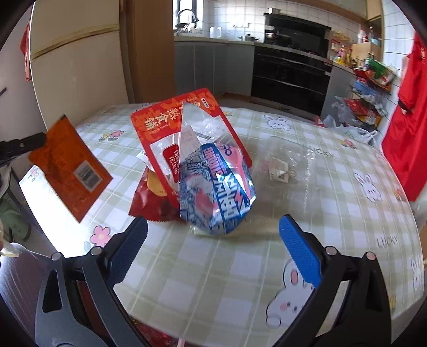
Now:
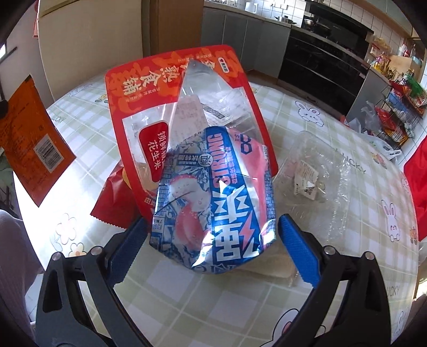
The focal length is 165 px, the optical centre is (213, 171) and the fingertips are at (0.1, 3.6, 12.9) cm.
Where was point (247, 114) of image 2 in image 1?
[225, 132]
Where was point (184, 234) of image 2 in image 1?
[201, 207]
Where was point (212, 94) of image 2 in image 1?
[199, 123]
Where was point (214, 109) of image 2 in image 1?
[202, 133]
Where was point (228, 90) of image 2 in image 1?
[210, 119]
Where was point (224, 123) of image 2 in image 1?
[211, 141]
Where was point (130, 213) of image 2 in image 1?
[158, 210]
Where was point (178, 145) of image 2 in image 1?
[185, 159]
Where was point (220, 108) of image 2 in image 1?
[207, 132]
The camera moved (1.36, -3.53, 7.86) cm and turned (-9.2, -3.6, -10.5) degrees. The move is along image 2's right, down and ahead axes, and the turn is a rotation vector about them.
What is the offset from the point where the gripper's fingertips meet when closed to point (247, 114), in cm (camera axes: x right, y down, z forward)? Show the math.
Match in image 1: (225, 132)
Lens distortion: small
With the camera's turn undone = (225, 132) rotated by (9.2, 3.6, 10.5) degrees = (246, 106)
Shift in y = 106 − 114 = -8 px, too small to triangulate
Depth ≈ 14.1 cm
Right of the camera ≈ 3.1 cm
Down from the camera ≈ -5.2 cm
Offset = (right, down, depth) − fingertips = (3.1, -5.2, 14.1) − (0.1, 3.6, 12.9) = (3.0, -8.8, 1.2) cm
Is that point where the fingertips would close? no
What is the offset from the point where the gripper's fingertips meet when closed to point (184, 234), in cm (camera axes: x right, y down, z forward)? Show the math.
Match in image 1: (201, 207)
Lens distortion: small
With the camera's turn undone = (201, 207) rotated by (9.2, 3.6, 10.5) degrees = (208, 178)
Shift in y = 178 − 234 = -56 px
Pixels from centre = 178 − 171 = 7 px
Depth = (focal length × move down − pixels from centre × move ahead) ÷ shift = (165 × (-3.53) − 7 × 7.86) ÷ (-56) = (-582.45 − 55.02) ÷ (-56) = -637.47 ÷ (-56) = 11.4 cm
Right of the camera ≈ -2.1 cm
Down from the camera ≈ 4.7 cm
Offset = (right, down, depth) − fingertips = (-2.1, 4.7, 11.4) − (0.1, 3.6, 12.9) = (-2.2, 1.1, -1.5) cm
Is that point where the fingertips would close? maybe
